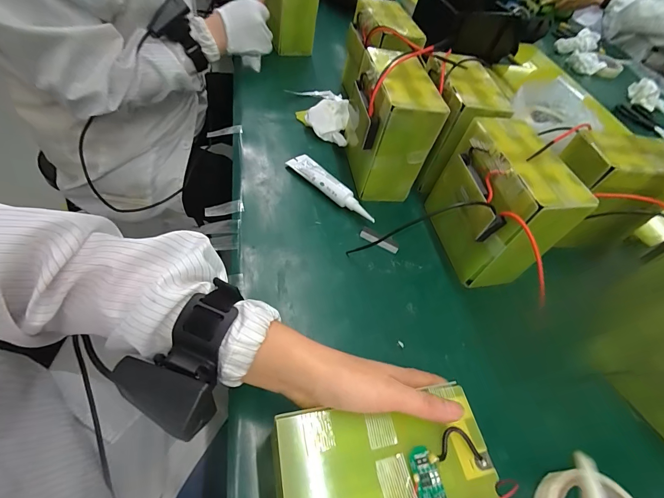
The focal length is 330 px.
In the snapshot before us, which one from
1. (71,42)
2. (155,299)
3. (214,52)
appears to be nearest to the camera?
(155,299)

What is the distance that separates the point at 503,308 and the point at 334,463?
0.933 feet

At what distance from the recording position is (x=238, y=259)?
0.376m

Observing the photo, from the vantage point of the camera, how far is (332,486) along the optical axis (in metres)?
0.209

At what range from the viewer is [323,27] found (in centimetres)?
107.2

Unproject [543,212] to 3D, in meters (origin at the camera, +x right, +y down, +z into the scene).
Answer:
(0.196, -0.034, 0.311)

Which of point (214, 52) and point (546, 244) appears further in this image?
point (214, 52)

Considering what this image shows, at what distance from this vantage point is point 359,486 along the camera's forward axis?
0.211 meters

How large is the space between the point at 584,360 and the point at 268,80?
2.256 ft

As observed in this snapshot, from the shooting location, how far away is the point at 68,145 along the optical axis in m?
0.628

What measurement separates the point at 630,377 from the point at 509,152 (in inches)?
10.01

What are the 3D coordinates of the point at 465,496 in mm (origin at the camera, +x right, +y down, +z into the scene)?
(86, 160, 215)

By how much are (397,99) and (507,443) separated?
0.367 metres

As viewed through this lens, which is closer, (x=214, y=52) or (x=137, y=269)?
(x=137, y=269)

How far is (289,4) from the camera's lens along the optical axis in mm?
636

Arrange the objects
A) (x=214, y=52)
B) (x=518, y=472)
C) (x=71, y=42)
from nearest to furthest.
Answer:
1. (x=518, y=472)
2. (x=71, y=42)
3. (x=214, y=52)

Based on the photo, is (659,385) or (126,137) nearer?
(659,385)

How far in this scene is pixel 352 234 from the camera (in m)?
0.436

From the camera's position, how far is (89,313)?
229 mm

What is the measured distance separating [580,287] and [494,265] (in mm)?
171

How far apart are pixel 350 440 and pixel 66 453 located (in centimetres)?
25.3

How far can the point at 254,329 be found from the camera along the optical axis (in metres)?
0.235

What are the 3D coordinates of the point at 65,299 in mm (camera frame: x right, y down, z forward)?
(-183, 34, 229)
